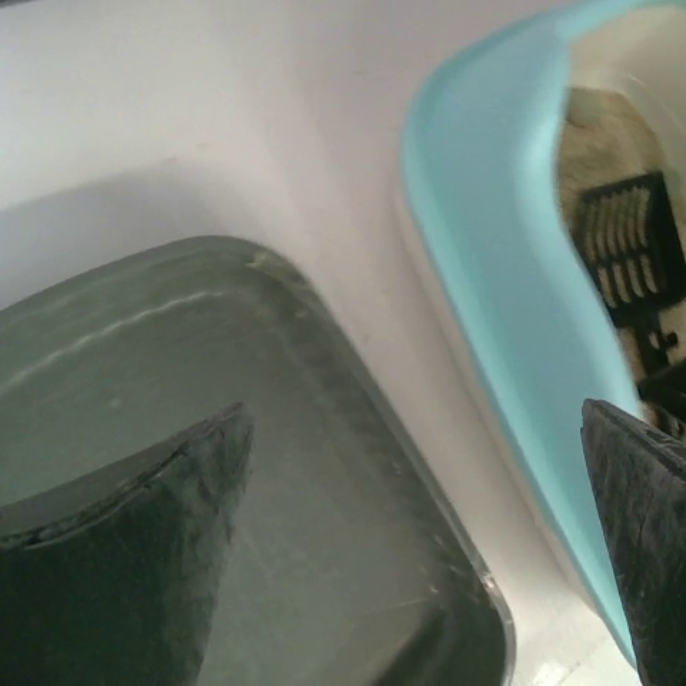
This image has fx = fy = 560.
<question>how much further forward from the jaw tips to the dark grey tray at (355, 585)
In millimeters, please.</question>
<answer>Approximately 35 millimeters.</answer>
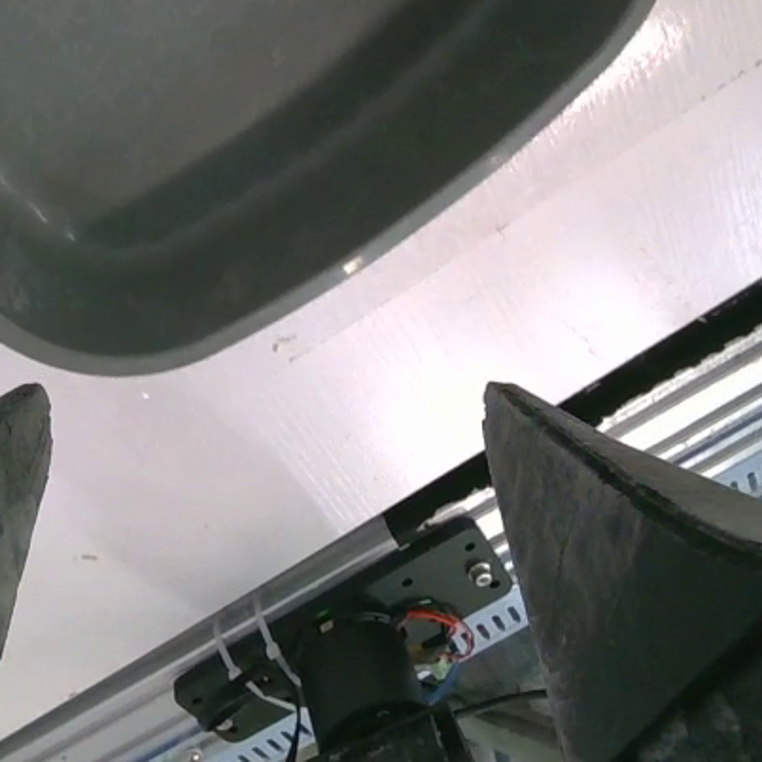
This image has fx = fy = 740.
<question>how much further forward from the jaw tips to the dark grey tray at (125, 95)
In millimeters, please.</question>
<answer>Approximately 148 millimeters.</answer>
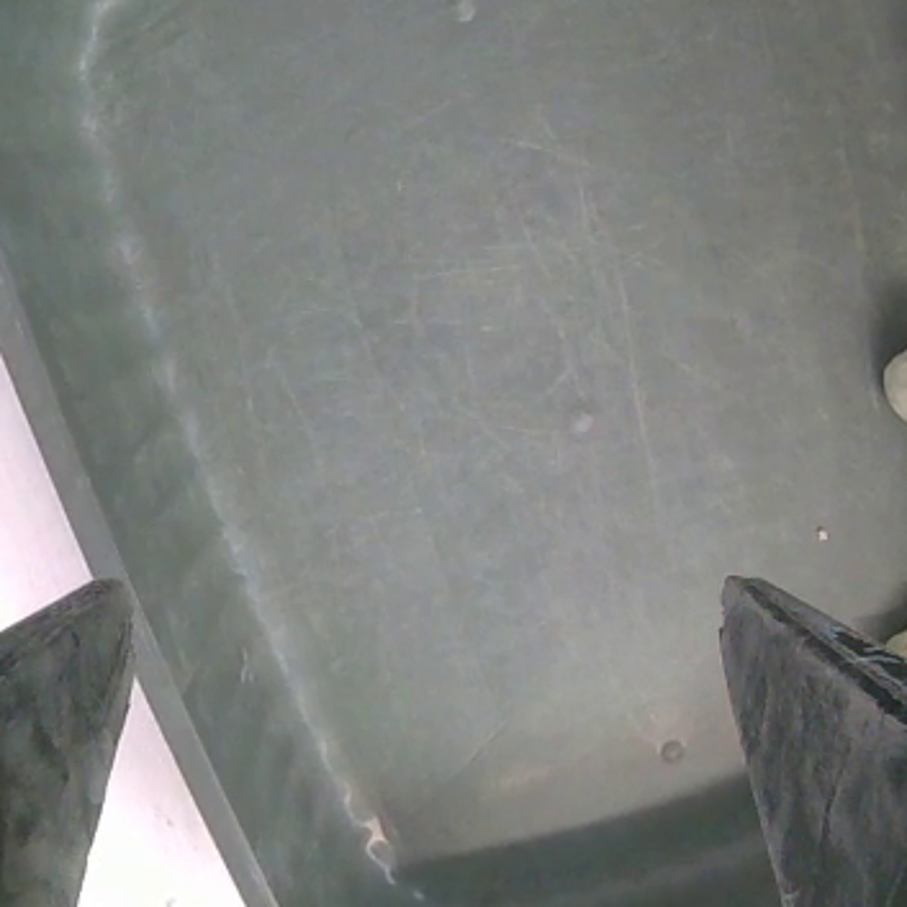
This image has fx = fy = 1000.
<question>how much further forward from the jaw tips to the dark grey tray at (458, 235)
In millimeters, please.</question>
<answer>Approximately 152 millimeters.</answer>
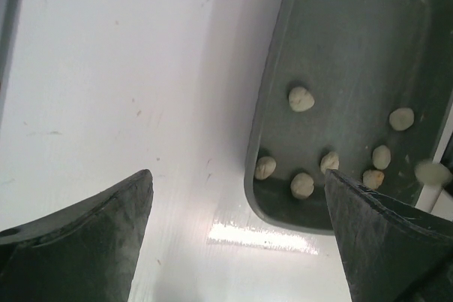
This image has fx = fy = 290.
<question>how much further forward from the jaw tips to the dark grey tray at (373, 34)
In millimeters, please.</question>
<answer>Approximately 276 millimeters.</answer>
